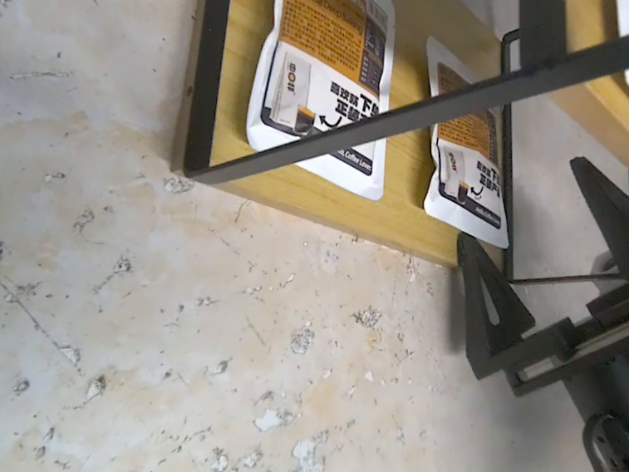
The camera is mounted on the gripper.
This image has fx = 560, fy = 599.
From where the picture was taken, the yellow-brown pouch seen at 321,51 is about 0.293 m away.
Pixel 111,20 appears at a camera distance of 0.242 m.
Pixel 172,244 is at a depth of 0.251 m.
